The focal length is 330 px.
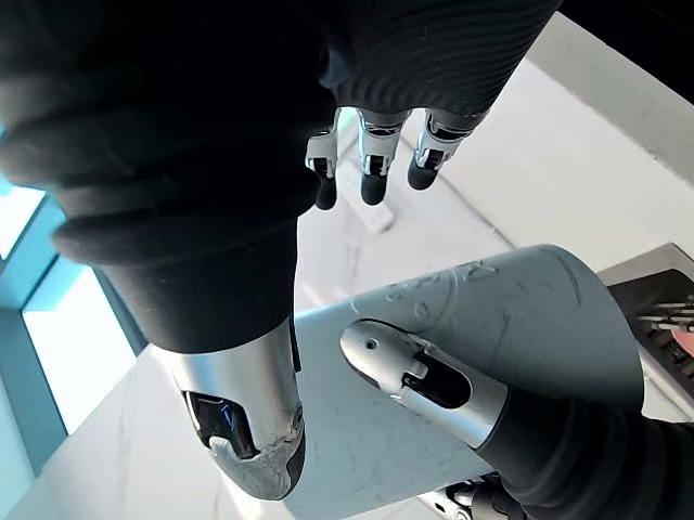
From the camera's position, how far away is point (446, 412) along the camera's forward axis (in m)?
0.135

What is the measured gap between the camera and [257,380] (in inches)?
2.83

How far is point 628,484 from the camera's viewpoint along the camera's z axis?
13.6 cm

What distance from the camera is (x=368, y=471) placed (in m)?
0.146

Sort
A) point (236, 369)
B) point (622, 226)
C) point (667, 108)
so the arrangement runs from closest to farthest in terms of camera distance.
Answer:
1. point (236, 369)
2. point (667, 108)
3. point (622, 226)

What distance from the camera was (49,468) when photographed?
0.847m

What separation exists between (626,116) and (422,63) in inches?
9.46

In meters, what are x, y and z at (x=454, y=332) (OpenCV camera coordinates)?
(0.055, 0.028, 0.155)

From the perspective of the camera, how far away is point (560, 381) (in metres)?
0.155

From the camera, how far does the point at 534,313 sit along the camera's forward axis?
0.158 meters

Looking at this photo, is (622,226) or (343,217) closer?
(622,226)

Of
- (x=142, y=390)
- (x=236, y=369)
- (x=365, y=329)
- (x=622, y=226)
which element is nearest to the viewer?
(x=236, y=369)

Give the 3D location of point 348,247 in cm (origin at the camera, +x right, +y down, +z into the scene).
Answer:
(2.9, -7.0, 91.4)

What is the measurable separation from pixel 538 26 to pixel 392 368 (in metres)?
0.117

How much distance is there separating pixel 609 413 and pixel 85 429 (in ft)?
3.428

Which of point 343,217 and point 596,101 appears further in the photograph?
point 343,217

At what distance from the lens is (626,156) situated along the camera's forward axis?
233 millimetres

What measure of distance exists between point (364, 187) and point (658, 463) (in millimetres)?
179

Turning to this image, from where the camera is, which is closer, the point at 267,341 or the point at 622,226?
the point at 267,341

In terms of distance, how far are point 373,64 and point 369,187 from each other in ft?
0.307

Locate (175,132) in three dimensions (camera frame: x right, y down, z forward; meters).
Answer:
(-0.023, -0.019, 0.046)

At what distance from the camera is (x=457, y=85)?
0.092 meters

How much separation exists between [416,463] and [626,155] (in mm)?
253
